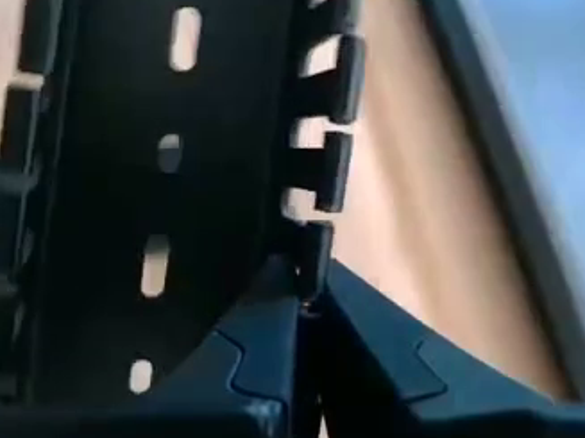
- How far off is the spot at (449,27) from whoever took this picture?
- Somewhere near 13.1 inches.
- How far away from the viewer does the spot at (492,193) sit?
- Roughly 12.6 inches.
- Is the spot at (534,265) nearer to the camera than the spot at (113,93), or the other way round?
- The spot at (113,93) is the nearer one.
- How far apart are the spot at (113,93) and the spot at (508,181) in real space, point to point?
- Best guess: 10.1 inches.
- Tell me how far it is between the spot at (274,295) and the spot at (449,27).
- Approximately 11.5 inches.
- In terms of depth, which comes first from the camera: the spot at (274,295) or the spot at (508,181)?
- The spot at (274,295), I think.
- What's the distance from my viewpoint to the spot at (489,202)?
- Somewhere near 12.5 inches.
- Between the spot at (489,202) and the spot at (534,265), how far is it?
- That's roughly 1.5 inches.
